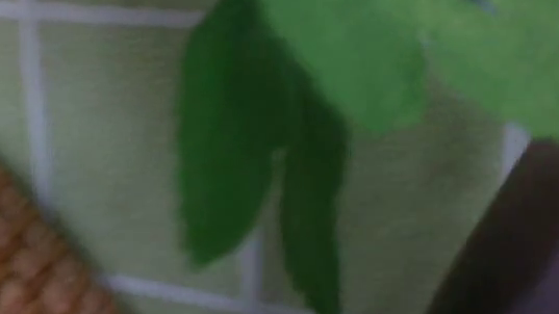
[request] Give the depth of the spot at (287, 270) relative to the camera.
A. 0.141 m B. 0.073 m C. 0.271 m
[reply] A. 0.141 m
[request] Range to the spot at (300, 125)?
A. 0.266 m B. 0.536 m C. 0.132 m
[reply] C. 0.132 m
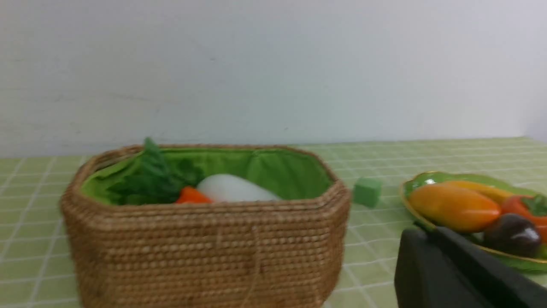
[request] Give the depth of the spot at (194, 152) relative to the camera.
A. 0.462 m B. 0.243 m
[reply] A. 0.462 m
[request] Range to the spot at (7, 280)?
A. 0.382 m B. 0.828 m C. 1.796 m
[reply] A. 0.382 m
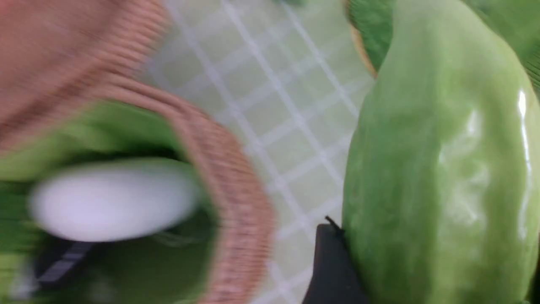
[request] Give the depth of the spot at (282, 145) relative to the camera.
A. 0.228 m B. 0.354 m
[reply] B. 0.354 m
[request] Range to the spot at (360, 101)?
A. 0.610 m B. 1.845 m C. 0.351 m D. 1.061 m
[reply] C. 0.351 m
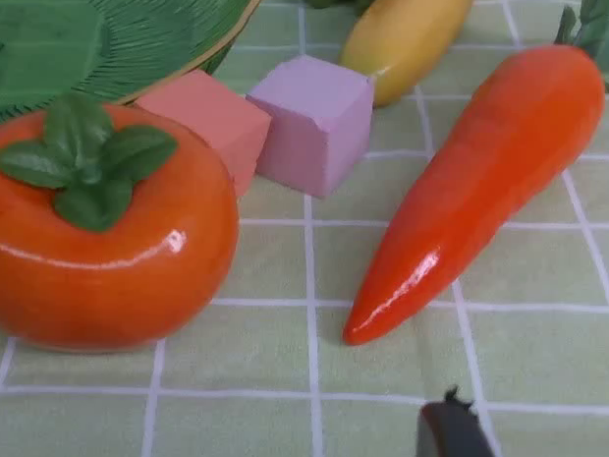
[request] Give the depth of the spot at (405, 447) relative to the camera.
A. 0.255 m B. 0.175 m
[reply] A. 0.255 m
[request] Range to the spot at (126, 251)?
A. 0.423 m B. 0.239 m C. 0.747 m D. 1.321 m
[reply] B. 0.239 m
